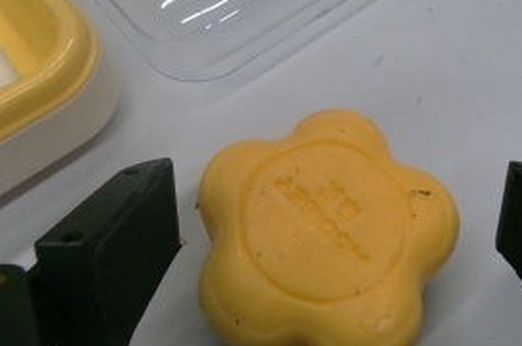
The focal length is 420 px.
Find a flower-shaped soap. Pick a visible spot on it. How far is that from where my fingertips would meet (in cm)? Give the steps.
Where the fingertips would meet: pixel (332, 185), depth ≈ 11.4 cm
Flower-shaped soap: pixel (326, 238), depth ≈ 8.9 cm
Ahead = object depth - fingertip depth = 8.9 - 11.4 = -2.5 cm
Right of the fingertips ≈ -0.3 cm
Down from the fingertips ≈ 1.0 cm
Distance = √(ahead² + right² + down²) = √((-2.5)² + (-0.3)² + 1.0²) = 2.7 cm
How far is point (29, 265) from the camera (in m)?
0.119
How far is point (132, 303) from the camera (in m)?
0.073
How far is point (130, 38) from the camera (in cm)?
15.7
